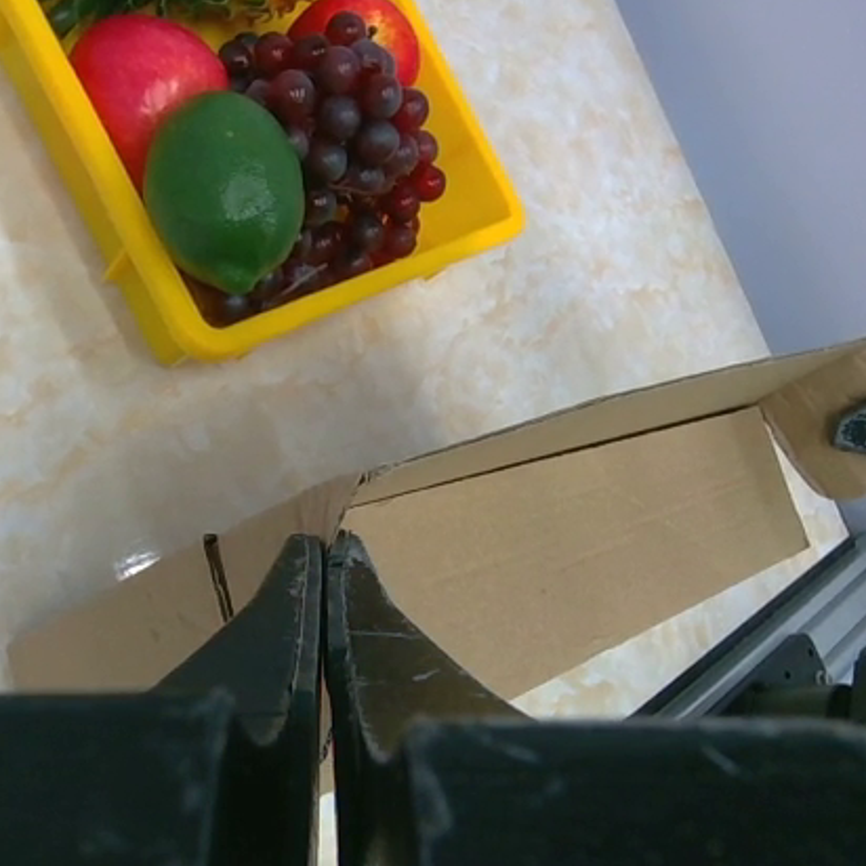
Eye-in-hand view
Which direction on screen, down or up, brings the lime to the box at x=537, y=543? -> down
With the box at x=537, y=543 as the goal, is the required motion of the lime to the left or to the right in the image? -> right
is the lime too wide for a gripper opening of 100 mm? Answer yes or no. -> no
